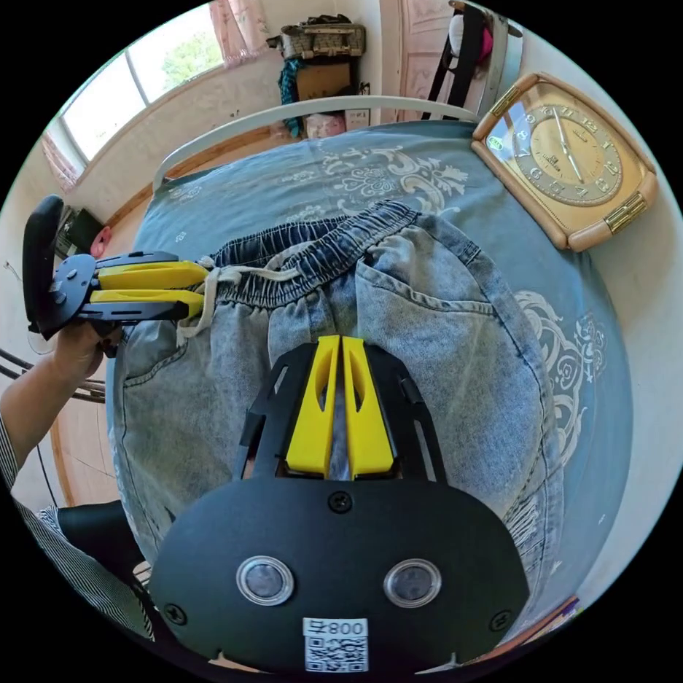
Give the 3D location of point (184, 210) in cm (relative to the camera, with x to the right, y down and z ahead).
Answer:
(-33.9, -28.3, 30.7)

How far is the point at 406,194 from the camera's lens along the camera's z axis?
27.6 cm

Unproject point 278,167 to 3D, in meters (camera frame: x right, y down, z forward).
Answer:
(-0.130, -0.360, 0.320)

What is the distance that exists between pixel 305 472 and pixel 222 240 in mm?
338

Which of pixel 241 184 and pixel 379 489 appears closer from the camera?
pixel 379 489

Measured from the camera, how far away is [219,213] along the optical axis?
0.289 meters

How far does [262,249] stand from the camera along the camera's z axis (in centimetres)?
22.3

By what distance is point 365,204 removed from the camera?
10.73 inches

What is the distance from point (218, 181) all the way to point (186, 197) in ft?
0.288

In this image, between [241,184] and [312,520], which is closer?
[312,520]

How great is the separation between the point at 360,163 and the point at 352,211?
6.26 inches

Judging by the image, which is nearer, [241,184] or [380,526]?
[380,526]

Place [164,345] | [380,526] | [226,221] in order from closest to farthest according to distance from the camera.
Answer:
[380,526], [164,345], [226,221]

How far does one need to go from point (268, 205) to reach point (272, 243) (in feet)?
0.414

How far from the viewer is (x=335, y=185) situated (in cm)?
29.0

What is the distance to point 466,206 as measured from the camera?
262 mm

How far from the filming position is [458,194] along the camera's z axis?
10.70 inches

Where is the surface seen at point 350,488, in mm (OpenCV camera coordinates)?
(3, 40, 47)

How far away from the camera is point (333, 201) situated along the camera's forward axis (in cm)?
27.7

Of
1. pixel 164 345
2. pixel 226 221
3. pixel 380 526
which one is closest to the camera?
pixel 380 526

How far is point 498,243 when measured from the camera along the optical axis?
24.1 centimetres

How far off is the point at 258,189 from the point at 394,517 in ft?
1.479

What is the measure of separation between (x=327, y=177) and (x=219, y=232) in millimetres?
212
